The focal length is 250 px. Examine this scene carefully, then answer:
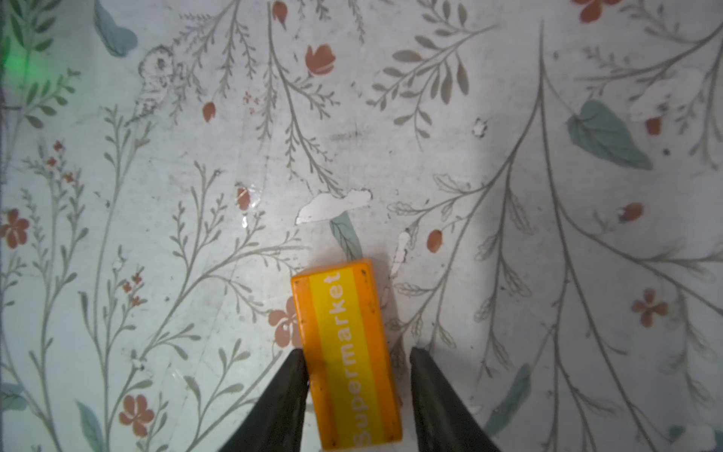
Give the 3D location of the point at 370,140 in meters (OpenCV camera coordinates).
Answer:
(0.005, -0.029, 0.099)

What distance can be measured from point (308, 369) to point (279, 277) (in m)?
0.034

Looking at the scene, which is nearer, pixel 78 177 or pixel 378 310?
pixel 378 310

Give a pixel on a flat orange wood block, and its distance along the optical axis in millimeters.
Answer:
(340, 305), 86 millimeters

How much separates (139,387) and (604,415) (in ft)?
0.605

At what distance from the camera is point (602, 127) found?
3.66 inches

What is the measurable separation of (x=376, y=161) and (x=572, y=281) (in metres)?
0.085

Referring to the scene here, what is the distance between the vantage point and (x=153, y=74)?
0.348 ft

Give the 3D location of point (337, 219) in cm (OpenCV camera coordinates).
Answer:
(-0.9, 0.0, 10.0)

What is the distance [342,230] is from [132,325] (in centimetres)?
9.8

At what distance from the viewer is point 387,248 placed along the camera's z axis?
0.099 meters

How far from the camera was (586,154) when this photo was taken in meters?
0.093

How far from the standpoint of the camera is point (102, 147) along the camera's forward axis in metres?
0.108

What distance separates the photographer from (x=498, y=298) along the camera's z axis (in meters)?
0.096

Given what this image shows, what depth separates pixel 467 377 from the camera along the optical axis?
97 millimetres

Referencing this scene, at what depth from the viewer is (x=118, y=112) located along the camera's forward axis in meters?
0.107
